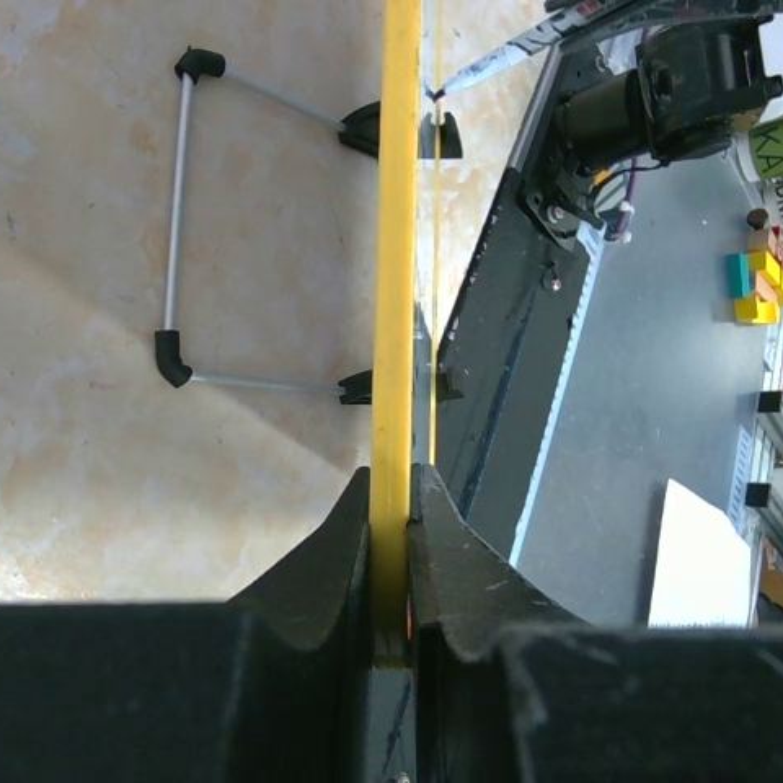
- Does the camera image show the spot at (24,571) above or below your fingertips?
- below
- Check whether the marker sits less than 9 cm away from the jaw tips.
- no
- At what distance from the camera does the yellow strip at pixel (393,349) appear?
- 11.5 cm
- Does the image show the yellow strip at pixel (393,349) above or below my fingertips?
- above
